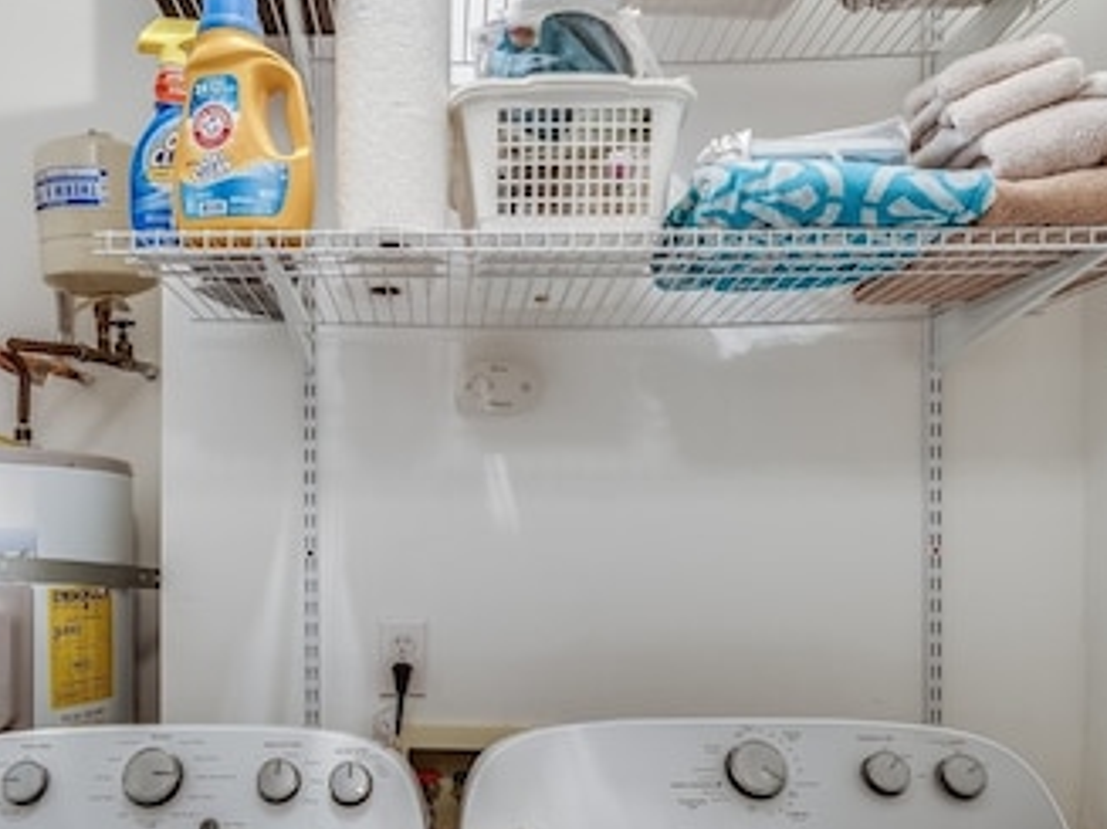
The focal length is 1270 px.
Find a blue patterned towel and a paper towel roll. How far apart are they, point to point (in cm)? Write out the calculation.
Blue patterned towel: at (810, 211), depth ≈ 123.9 cm
Paper towel roll: at (394, 99), depth ≈ 127.4 cm
Difference across the image ≈ 42.6 cm
Depth difference = 127.4 - 123.9 = 3.5 cm
Straight-line distance = √(difference across the image² + depth difference²) = √(42.6² + 3.5²) = 42.7 cm
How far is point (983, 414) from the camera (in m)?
1.67
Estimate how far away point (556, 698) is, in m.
1.70
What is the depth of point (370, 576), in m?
1.70
